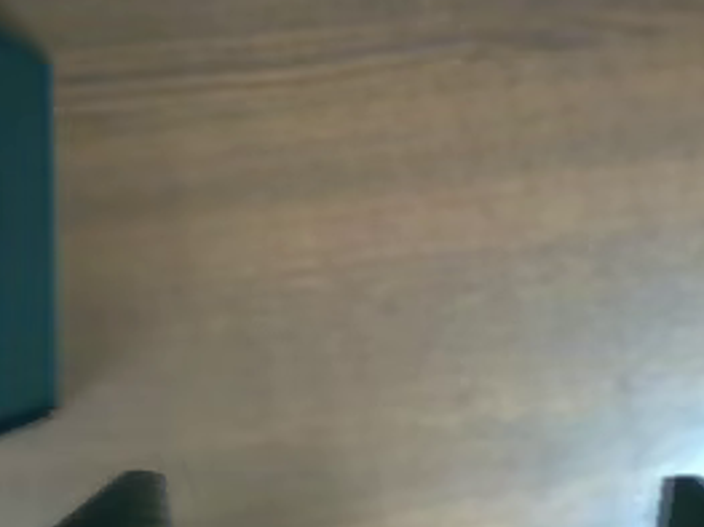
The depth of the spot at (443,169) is forty-five centimetres.
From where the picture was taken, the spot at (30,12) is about forty-six centimetres away.
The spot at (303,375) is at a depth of forty-five centimetres.
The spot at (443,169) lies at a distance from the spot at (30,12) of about twenty-three centimetres.
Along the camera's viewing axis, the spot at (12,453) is forty-six centimetres out.
